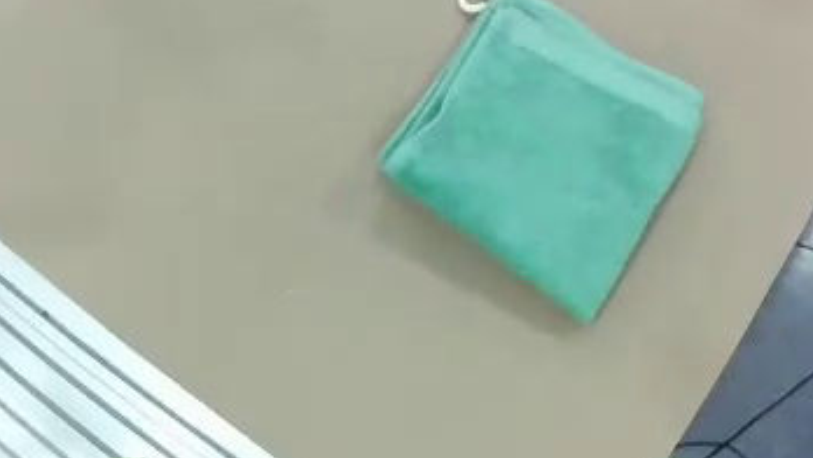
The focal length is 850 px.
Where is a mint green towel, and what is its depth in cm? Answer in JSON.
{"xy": [547, 143], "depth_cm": 55.4}
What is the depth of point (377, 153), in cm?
58.2
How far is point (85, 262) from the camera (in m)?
0.571
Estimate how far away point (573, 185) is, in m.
0.547
